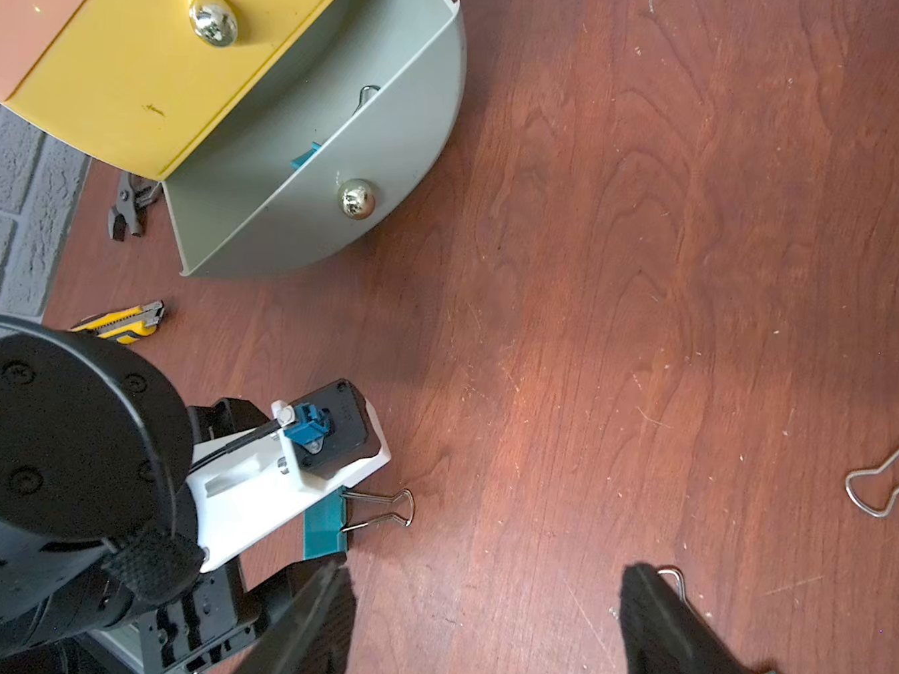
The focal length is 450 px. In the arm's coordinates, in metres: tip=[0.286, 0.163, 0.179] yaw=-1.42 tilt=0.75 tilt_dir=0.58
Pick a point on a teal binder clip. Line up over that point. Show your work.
Teal binder clip: at (329, 526)
Spot straight below the gripper: (605, 500)
Error right in the image ~ -0.183 m
Error up in the image ~ -0.024 m
Image right, in the arm's axes = (cos(yaw), sin(yaw)) = (cos(-1.42), sin(-1.42)) = (0.150, -0.989)
Image up, in the arm's axes = (-sin(yaw), cos(yaw)) = (0.989, 0.150)
Move = error right * image right + error up * image up = -0.183 * (0.150, -0.989) + (-0.024) * (0.989, 0.150) = (-0.051, 0.177) m
Goal = tip + move = (0.286, 0.163) + (-0.051, 0.177) = (0.235, 0.340) m
Distance to move = sqrt((-0.051)**2 + 0.177**2) = 0.184 m
Already lined up (within 0.02 m)? 0.184 >= 0.02, so no
